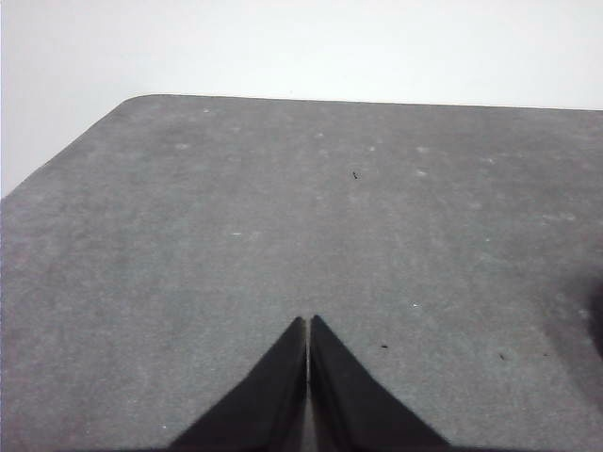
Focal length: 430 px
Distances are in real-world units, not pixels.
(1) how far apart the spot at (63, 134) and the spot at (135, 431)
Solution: 65.9 centimetres
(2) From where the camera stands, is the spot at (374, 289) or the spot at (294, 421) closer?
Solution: The spot at (294, 421)
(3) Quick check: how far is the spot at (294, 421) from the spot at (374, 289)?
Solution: 22.6 centimetres
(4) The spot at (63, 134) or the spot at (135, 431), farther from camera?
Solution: The spot at (63, 134)
